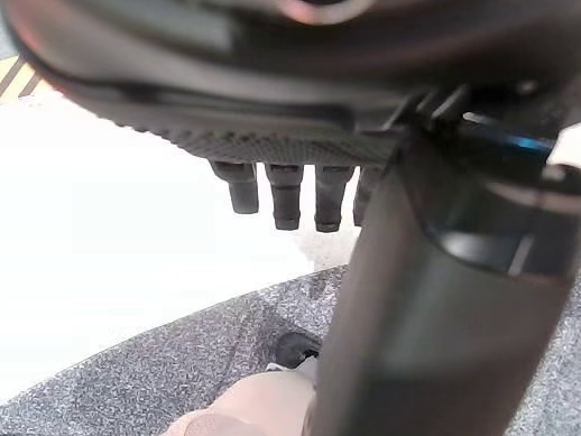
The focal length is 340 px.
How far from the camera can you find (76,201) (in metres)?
0.571

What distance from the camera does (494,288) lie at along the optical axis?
52mm

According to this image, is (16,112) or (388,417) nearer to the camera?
(388,417)

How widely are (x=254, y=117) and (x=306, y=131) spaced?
0.035 feet

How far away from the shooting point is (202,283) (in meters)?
0.534

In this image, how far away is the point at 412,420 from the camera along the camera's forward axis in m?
0.062

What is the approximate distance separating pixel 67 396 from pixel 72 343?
0.077 m

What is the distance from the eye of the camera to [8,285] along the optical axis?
1.792ft

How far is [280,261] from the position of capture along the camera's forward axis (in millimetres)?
534

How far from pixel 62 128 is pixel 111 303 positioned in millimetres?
305

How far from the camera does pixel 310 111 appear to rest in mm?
63

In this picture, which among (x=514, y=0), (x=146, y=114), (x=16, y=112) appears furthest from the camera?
(x=16, y=112)

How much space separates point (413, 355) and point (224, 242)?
0.502 metres

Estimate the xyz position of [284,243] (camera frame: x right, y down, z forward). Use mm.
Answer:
(-10, 43, 539)

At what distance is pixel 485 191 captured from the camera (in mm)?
52

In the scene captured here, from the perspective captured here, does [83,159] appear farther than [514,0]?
Yes

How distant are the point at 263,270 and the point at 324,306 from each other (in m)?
0.112

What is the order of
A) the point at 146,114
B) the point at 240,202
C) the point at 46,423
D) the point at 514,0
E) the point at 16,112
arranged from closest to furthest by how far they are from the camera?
1. the point at 514,0
2. the point at 146,114
3. the point at 240,202
4. the point at 46,423
5. the point at 16,112

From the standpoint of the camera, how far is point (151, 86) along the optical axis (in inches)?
2.53

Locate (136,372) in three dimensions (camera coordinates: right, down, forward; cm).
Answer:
(-23.5, 23.7, 50.8)

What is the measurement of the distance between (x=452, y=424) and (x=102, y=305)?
58.2 centimetres

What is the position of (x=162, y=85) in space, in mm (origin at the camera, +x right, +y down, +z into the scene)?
(-23, -23, 63)
